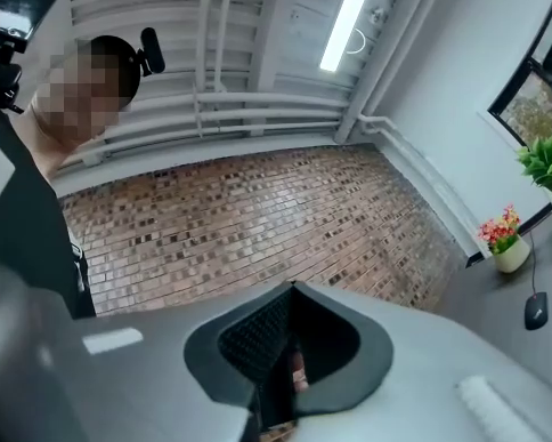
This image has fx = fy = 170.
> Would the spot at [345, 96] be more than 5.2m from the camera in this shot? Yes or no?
no
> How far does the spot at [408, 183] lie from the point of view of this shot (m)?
I'd estimate 2.01m.
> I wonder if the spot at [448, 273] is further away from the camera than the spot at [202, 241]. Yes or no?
yes
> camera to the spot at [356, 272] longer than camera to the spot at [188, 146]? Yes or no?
no
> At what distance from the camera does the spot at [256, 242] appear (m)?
The spot at [256, 242] sits about 1.23m away.
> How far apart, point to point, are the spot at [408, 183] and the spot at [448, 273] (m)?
It comes to 1.34m.
